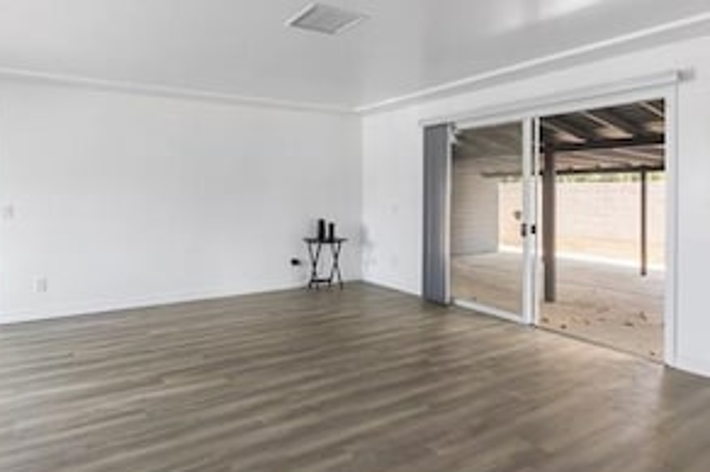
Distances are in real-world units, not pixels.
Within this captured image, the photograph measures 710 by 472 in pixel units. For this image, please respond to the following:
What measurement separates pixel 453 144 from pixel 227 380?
12.4 feet

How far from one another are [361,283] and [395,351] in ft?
9.73

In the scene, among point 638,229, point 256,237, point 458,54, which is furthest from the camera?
point 638,229

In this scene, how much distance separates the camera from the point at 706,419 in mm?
3075

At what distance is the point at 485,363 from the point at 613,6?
2.55m

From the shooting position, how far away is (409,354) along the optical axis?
4061 millimetres

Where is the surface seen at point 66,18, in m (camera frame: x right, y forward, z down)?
(-1.93, 3.09, -1.45)

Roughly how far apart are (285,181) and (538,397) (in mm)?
4179

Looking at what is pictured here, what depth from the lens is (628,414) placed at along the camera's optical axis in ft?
10.2

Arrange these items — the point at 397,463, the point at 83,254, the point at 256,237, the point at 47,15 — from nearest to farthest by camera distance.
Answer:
the point at 397,463, the point at 47,15, the point at 83,254, the point at 256,237

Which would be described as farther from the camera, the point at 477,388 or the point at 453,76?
the point at 453,76

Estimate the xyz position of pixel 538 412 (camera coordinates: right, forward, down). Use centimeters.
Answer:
(104, 307, 101)

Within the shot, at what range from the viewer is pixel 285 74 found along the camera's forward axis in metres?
4.67

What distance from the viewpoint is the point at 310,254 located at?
22.3 ft

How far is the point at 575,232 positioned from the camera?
10.4 meters

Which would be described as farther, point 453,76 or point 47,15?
point 453,76

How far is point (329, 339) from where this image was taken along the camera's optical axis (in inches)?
173

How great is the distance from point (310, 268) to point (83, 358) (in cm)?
346

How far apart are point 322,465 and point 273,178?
14.6 feet

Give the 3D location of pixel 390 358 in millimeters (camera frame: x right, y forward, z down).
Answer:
(234, 3929, 918)

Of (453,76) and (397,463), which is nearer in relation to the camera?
(397,463)

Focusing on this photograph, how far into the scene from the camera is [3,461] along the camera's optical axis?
7.61 feet

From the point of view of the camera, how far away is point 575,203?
10.3m
